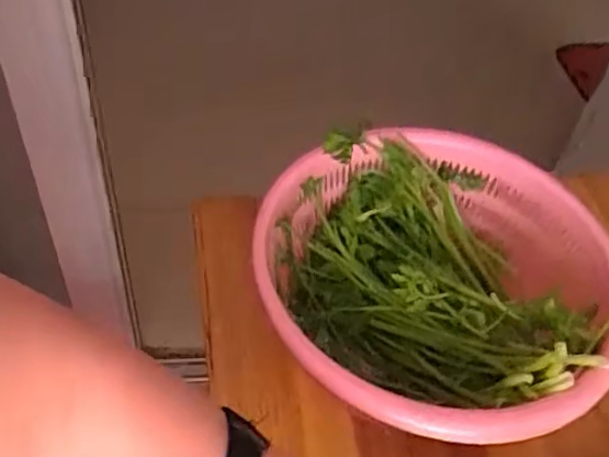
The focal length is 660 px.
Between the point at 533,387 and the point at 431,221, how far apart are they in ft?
0.553

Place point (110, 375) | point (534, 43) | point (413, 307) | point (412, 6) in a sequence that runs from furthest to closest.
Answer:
point (534, 43), point (412, 6), point (413, 307), point (110, 375)

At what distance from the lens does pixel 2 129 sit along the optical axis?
25.31 inches

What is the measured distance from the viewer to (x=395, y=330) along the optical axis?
51.0 cm

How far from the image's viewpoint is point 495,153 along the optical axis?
556 mm

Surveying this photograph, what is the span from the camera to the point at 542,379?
425mm

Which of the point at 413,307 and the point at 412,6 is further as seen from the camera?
the point at 412,6

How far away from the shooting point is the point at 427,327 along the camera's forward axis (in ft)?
1.631

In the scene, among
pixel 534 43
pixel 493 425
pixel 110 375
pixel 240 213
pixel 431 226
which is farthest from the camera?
pixel 534 43

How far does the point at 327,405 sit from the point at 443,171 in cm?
21.7

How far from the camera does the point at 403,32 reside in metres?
1.019

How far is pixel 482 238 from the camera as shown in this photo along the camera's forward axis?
0.574 m

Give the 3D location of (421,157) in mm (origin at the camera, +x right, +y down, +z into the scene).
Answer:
(94, -58, 560)

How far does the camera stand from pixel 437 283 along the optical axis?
50.6 cm

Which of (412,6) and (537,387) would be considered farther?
(412,6)

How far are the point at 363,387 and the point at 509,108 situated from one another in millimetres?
1037

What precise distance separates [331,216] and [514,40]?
0.712 metres

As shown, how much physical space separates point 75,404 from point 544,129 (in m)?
1.338

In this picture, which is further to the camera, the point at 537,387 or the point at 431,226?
the point at 431,226

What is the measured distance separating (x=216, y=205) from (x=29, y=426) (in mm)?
415

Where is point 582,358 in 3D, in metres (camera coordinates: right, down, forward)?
(0.167, 0.079, 0.428)

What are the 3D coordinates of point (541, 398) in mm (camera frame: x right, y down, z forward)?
(140, 102, 416)

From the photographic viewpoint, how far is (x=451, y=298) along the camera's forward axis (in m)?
0.496
